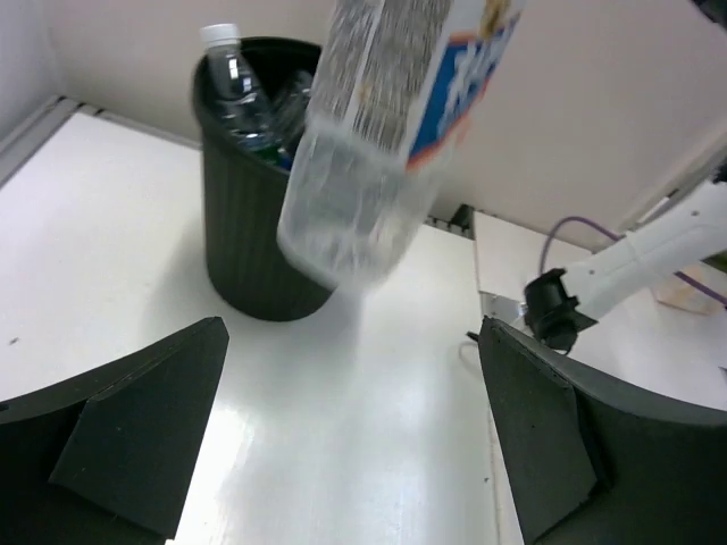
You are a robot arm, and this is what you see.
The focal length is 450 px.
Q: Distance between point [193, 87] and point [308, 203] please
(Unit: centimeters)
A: It comes to 26.4 centimeters.
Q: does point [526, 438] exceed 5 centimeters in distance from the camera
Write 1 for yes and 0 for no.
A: 1
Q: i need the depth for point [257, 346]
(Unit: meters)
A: The depth is 0.561 meters.
